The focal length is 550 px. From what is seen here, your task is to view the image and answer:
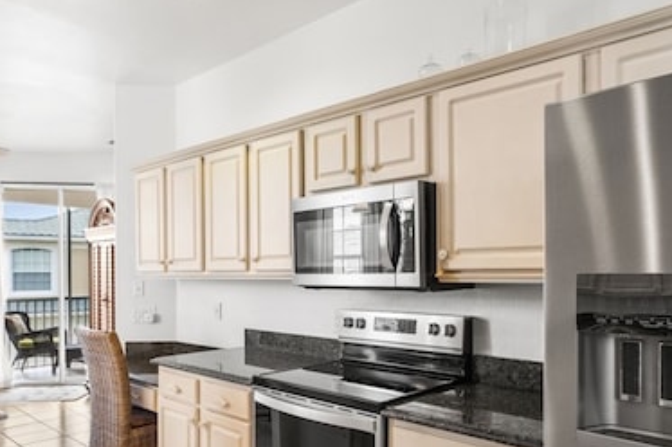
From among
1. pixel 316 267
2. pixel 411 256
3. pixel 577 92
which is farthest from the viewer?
pixel 316 267

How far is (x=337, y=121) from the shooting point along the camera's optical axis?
2623 mm

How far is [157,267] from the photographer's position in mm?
3776

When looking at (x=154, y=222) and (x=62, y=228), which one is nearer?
(x=154, y=222)

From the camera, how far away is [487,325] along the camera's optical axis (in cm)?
231

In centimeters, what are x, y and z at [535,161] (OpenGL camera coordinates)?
(70, 21, -188)

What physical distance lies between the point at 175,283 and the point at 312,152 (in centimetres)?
200

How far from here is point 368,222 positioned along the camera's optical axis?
238cm

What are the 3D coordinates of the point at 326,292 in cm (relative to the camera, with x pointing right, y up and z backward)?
(-4, -40, -305)

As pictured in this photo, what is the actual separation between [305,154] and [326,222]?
1.38 feet

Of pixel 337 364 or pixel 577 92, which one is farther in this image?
pixel 337 364

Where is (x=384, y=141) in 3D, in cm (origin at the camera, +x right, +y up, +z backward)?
(22, 35, -241)

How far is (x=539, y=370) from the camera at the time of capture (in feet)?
6.90

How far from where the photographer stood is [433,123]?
2.24 meters

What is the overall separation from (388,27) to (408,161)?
0.94 metres

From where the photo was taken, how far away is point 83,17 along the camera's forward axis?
3.30 metres

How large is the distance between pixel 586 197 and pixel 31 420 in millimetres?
5634

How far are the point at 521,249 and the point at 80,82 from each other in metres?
3.78

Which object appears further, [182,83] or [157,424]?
[182,83]

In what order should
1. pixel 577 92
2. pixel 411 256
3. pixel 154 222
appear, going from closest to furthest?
pixel 577 92, pixel 411 256, pixel 154 222

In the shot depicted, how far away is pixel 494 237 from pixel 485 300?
1.50ft

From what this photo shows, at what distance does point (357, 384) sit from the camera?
2.21 meters

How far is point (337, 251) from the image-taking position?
2510 millimetres
